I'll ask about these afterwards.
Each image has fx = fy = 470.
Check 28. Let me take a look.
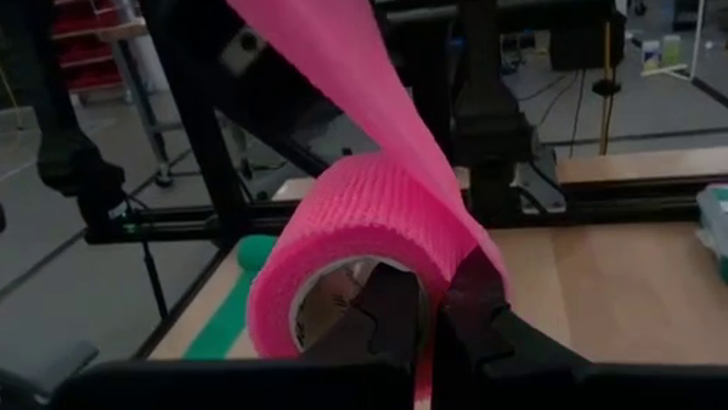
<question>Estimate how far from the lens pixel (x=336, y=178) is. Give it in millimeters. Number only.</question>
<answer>115</answer>
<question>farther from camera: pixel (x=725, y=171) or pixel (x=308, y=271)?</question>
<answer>pixel (x=725, y=171)</answer>
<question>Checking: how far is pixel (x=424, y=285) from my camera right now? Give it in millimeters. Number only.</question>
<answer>85</answer>
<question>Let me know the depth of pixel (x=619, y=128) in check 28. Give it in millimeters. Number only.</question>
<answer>2555</answer>
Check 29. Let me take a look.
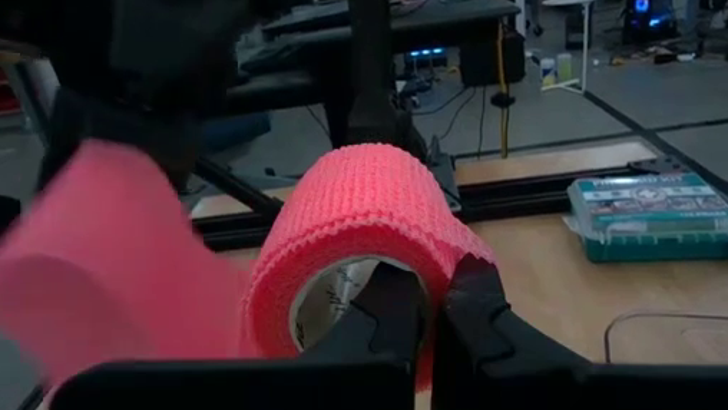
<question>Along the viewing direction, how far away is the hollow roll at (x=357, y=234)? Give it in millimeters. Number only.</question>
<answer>91</answer>
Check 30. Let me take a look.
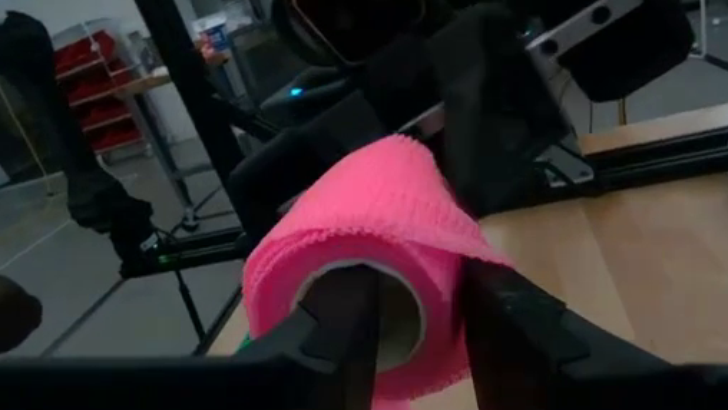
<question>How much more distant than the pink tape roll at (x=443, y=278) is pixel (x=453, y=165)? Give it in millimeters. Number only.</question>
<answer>33</answer>
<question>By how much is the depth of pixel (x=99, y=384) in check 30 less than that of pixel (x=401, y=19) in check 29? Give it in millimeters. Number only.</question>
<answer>906</answer>
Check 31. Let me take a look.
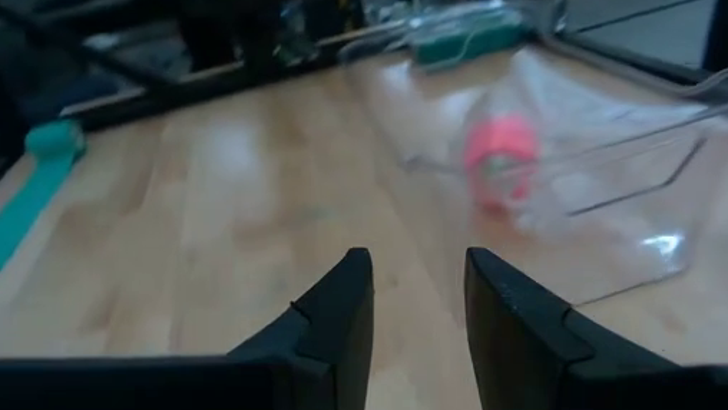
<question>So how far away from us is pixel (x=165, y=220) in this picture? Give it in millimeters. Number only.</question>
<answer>411</answer>
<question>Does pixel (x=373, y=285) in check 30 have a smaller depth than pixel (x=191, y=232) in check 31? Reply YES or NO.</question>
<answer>YES.</answer>
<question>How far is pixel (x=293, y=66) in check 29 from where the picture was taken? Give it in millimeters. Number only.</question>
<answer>998</answer>
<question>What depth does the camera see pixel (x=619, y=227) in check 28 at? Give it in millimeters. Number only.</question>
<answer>530</answer>
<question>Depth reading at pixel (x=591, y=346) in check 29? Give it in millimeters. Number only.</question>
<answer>405</answer>
